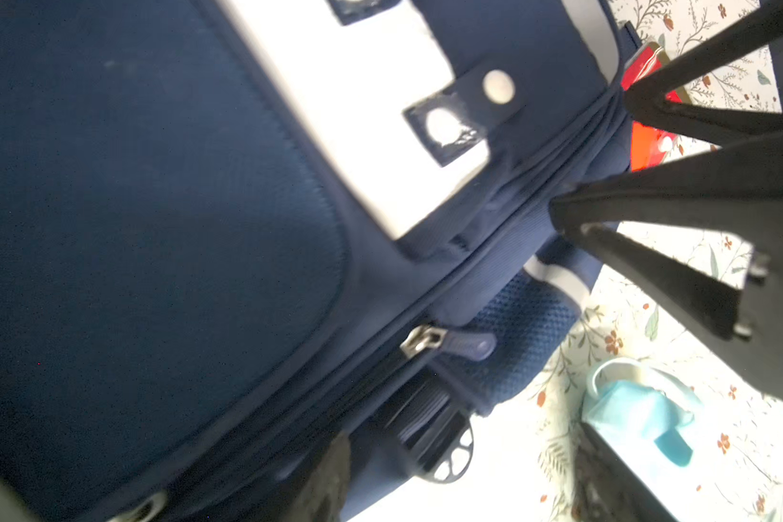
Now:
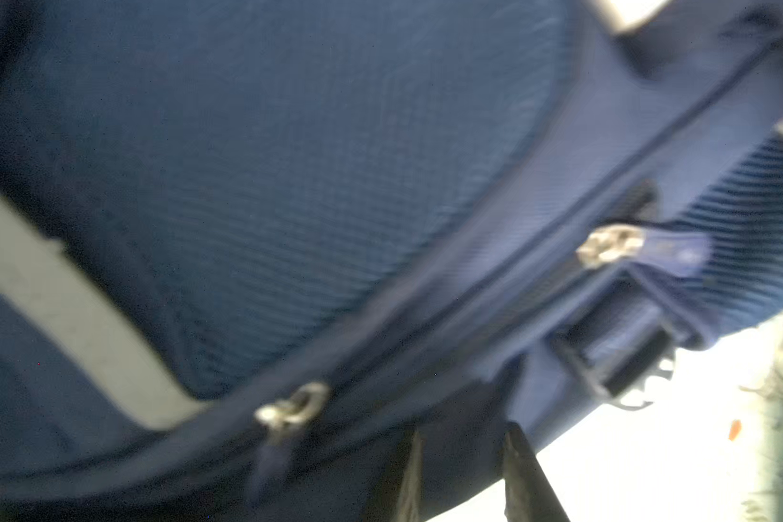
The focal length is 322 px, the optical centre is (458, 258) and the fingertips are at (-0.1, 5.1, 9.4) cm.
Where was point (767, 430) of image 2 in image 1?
[560, 396]
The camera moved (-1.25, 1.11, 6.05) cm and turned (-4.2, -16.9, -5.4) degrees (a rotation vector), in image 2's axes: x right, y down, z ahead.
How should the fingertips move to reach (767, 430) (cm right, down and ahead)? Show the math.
Same point in image 1: (560, 396)
Lens distortion: small
Corrected for the turn = (560, 396) rotated by (4.2, 16.9, 5.4) degrees = (658, 401)
Shift in x = 658 − 767 = -109 px
Pixels from centre = 658 − 458 = 200 px
Depth = (focal length × move right − pixels from centre × move ahead) ÷ shift = (322 × (-1.25) − 200 × 6.05) ÷ (-109) = (-402.5 − 1210) ÷ (-109) = -1612.5 ÷ (-109) = 14.8 cm
Right of the camera ≈ 14.2 cm
Down from the camera ≈ 7.4 cm
Offset = (right, down, depth) − fingertips = (14.2, 7.4, 14.8) − (-0.1, 5.1, 9.4) = (14.3, 2.3, 5.4) cm
Between the fingers? no
